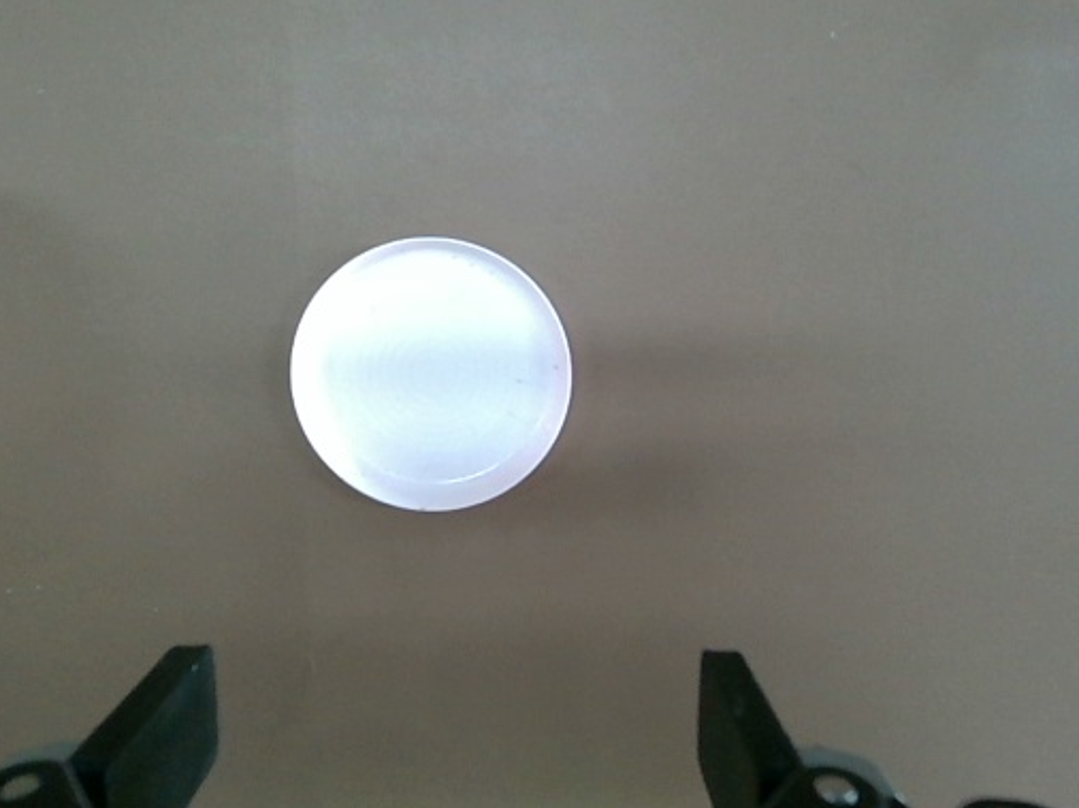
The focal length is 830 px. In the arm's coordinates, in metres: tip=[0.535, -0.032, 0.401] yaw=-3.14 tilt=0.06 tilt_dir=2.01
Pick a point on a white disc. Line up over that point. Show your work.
White disc: pixel (433, 365)
Going straight down, the gripper lands at: (483, 357)
Offset right in the picture ≈ -0.034 m
Offset up in the picture ≈ -0.005 m
Picture right, in the arm's axes = (cos(yaw), sin(yaw)) = (cos(-3.14), sin(-3.14)) = (-1.000, -0.002)
Picture up, in the arm's axes = (-sin(yaw), cos(yaw)) = (0.002, -1.000)
Move = offset right * picture right + offset up * picture up = -0.034 * (-1.000, -0.002) + (-0.005) * (0.002, -1.000) = (0.034, 0.005) m
Goal = tip + move = (0.535, -0.032) + (0.034, 0.005) = (0.569, -0.027) m
Length of the move = sqrt(0.034^2 + 0.005^2) = 0.034 m
Lined up to begin with (within 0.02 m)? 0.034 >= 0.02, so no
